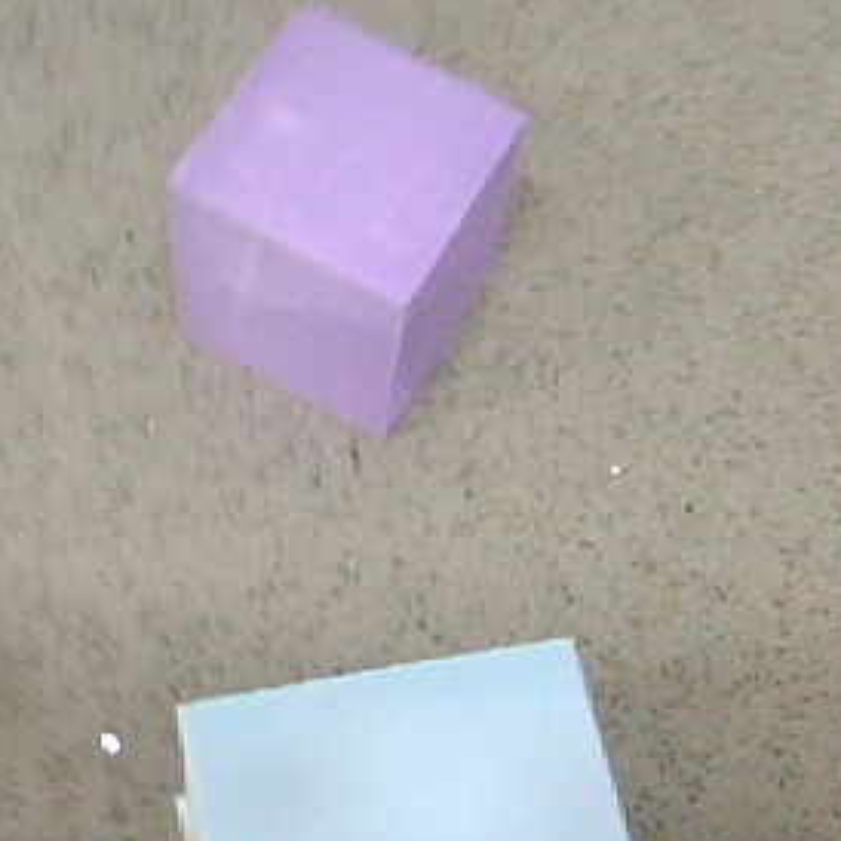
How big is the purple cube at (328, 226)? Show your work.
Physical span: about 8.1 cm
Edges: (255, 368), (417, 58)
Span in pixels = sqrt((417 - 255)^2 + (368 - 58)^2) = 350 px
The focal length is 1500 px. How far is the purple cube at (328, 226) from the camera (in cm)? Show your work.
Distance from the camera = focal length * physical span / span in pixels = 1500 * 8.1 / 350 = 34.7 cm
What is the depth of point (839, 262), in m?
0.409
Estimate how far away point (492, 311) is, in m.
0.390
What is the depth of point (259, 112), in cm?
33.2
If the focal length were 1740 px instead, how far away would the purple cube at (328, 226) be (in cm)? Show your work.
Distance from the camera = focal length * physical span / span in pixels = 1740 * 8.1 / 350 = 40.3 cm
